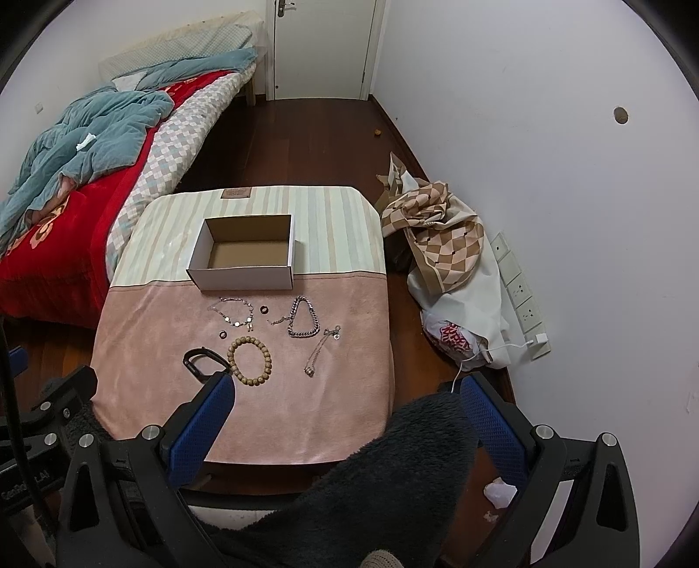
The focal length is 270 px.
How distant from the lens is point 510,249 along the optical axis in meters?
0.777

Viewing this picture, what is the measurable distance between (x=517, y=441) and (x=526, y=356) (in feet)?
2.817

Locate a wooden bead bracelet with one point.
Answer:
(250, 361)

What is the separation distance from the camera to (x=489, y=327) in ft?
2.393

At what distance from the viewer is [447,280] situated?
80.3 centimetres

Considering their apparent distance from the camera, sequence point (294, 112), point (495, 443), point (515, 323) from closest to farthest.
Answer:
point (495, 443) < point (515, 323) < point (294, 112)

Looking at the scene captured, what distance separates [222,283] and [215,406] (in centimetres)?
38.9

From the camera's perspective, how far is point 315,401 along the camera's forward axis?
0.381 m

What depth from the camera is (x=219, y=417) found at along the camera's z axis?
8.8cm

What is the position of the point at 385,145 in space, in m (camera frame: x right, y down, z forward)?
(0.255, -1.018, 1.593)

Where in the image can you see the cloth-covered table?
[349,372]

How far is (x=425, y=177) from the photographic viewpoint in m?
1.319

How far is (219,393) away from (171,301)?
1.443 ft

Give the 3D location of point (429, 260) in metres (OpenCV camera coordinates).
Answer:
(0.259, -0.116, 0.823)

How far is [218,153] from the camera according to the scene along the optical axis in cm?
139.0

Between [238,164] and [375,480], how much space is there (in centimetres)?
160.0

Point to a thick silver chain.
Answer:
[303, 318]

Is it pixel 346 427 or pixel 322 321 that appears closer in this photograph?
pixel 346 427

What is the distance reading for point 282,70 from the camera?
5.380 feet

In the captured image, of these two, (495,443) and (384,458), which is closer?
(495,443)

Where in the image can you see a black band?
(202, 358)

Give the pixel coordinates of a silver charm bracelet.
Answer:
(231, 311)

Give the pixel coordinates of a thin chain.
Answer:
(320,350)
